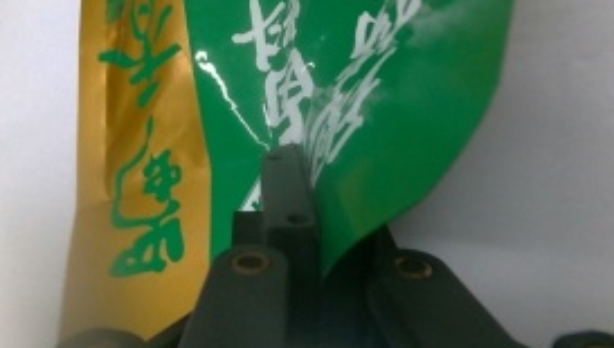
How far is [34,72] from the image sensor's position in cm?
19.9

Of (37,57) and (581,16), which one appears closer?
(581,16)

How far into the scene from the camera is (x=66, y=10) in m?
0.198

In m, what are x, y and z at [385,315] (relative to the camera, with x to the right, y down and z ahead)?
(0.011, 0.019, 0.069)

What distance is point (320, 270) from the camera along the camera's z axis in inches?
3.19

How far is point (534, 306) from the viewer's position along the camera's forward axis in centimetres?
10.4

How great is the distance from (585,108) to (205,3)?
0.368 ft

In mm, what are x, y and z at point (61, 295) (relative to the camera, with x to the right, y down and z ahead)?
(-85, 42, 163)

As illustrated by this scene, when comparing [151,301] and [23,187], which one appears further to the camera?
[23,187]

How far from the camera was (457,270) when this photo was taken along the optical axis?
11.2 cm

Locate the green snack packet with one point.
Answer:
[369,59]

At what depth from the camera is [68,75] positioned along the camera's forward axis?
0.188 metres

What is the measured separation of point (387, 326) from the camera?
6.8cm

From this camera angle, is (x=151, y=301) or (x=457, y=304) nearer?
(x=457, y=304)

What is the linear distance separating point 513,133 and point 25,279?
0.169 metres

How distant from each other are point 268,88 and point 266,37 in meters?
0.017

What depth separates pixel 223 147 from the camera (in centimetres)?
13.1

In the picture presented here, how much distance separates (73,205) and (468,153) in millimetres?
134
